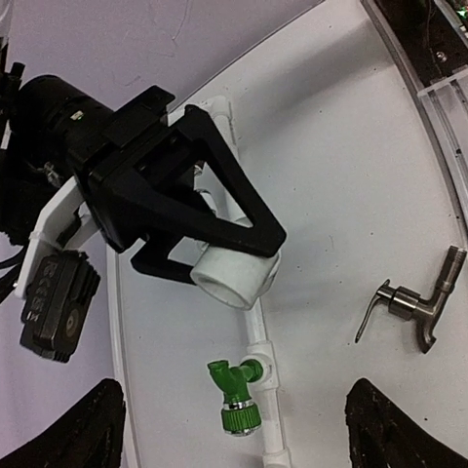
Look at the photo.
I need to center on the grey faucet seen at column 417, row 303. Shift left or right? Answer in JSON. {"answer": "right"}
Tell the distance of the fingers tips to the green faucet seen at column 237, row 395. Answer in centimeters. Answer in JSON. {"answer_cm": 23.1}
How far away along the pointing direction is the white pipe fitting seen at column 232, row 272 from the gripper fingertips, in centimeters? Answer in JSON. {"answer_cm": 6.1}
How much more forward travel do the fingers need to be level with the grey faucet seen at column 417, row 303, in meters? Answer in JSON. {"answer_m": 0.163}
